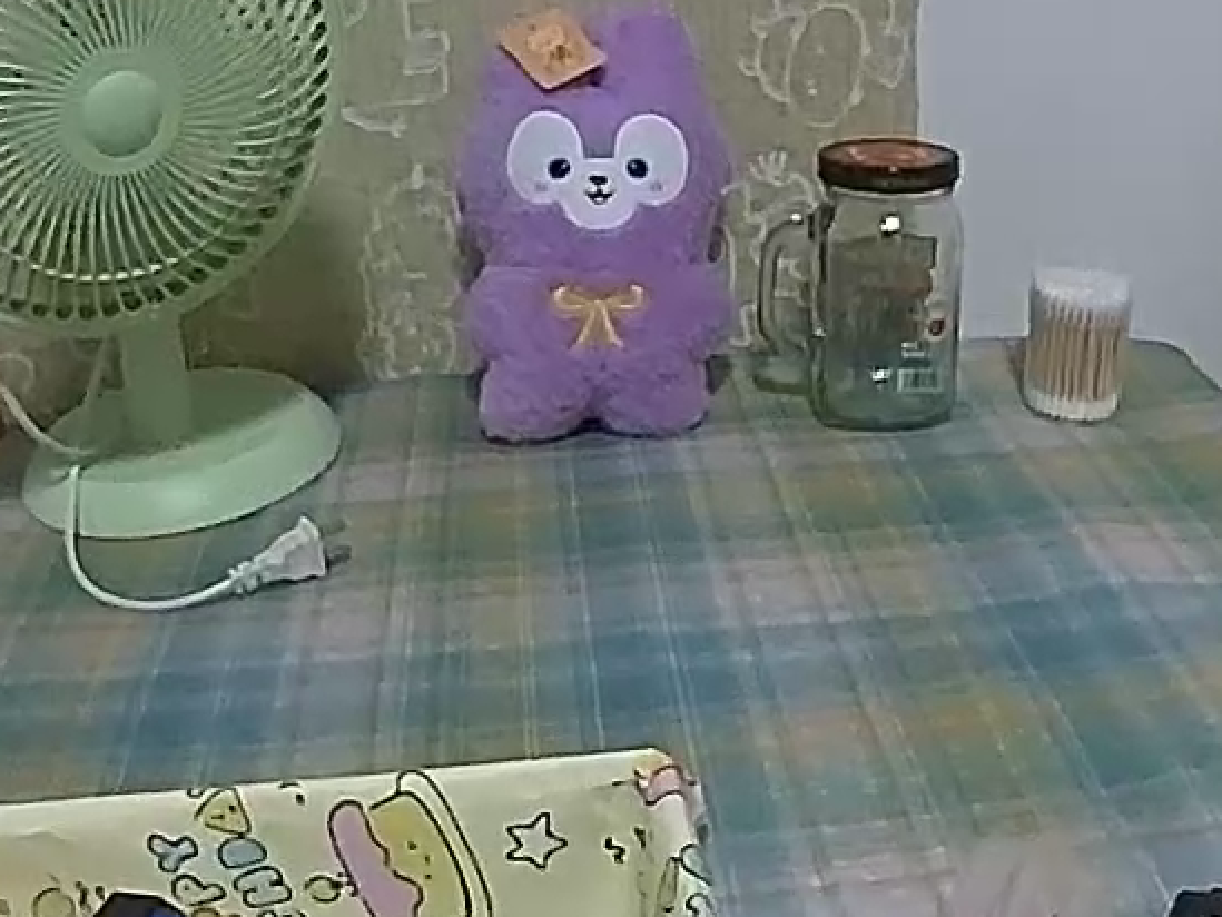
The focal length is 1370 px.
In an upside-down mirrored copy of this picture, flipped only top to bottom, which half holds the cotton swab cup: right or left?
right
Should a gripper that must stay clear of the purple plush toy avoid moving left from the cotton swab cup, as seen by the camera?
yes
Is it accurate to tell a viewer of this photo that the purple plush toy sits on the left side of the green desk fan?
no
With the gripper at the image centre, which of its sides is less likely to bump the green desk fan, right or left?
right
